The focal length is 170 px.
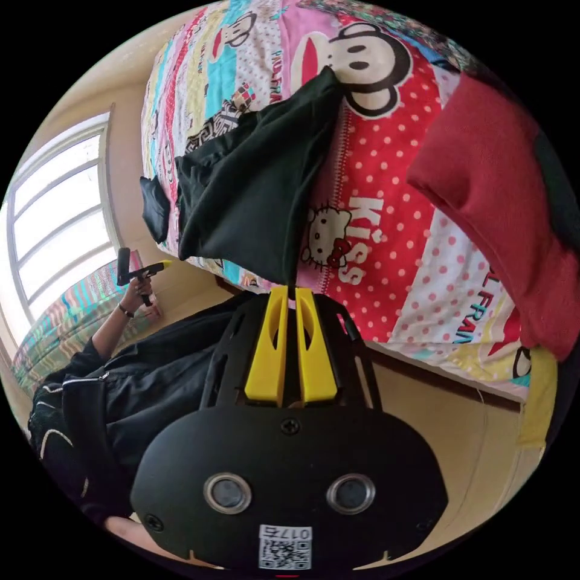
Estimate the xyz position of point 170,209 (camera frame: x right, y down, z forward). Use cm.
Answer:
(-47.7, -34.1, 52.0)

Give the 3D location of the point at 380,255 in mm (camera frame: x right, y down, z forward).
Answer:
(94, -42, 159)

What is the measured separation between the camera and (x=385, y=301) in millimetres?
172

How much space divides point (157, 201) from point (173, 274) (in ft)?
3.338

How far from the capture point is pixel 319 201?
18.1 cm

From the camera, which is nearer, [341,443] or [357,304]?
[341,443]

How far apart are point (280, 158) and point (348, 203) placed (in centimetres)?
10.1

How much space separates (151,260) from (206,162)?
1.360 meters

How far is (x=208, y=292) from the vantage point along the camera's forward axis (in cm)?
168.6

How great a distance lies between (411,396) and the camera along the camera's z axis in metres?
0.715

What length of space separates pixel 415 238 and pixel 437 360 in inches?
6.63

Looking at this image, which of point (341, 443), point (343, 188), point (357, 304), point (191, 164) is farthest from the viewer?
point (191, 164)

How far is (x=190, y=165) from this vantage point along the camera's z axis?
0.254 m

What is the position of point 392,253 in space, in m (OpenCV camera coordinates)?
(0.103, -0.043, 0.149)

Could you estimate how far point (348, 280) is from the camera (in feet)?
0.643

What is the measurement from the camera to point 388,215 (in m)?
0.137

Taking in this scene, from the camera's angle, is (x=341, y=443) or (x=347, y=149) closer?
(x=341, y=443)

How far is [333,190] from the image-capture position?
0.164 meters

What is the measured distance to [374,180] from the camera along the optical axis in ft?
0.431

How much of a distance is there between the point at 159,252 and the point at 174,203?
0.994 metres

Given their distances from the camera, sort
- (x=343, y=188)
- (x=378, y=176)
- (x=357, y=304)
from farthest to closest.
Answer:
(x=357, y=304)
(x=343, y=188)
(x=378, y=176)

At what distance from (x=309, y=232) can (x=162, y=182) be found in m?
0.721
